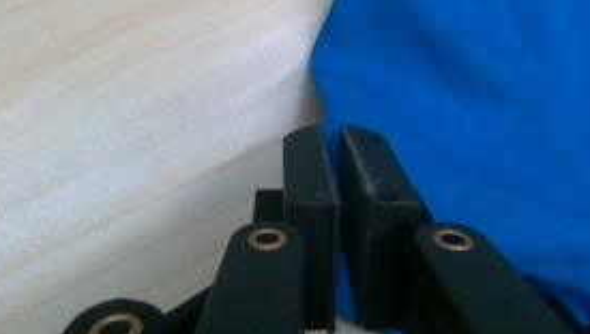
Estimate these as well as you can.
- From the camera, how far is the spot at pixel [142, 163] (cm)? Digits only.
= 11.7
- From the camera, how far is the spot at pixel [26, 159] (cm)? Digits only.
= 11.2
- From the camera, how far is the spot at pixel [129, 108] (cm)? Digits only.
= 12.1
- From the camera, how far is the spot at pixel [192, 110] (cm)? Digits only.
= 12.3
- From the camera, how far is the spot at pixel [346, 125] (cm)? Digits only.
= 10.5
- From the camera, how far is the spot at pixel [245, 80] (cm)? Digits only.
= 12.9
